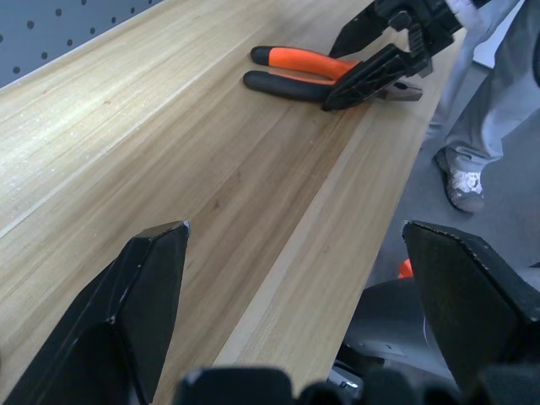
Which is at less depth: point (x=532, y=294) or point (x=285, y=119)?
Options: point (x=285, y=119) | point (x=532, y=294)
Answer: point (x=532, y=294)
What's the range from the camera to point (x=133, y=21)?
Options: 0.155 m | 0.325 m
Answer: 0.325 m
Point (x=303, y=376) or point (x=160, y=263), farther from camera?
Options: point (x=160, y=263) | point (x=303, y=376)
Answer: point (x=303, y=376)
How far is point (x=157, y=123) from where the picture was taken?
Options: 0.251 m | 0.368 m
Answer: 0.251 m
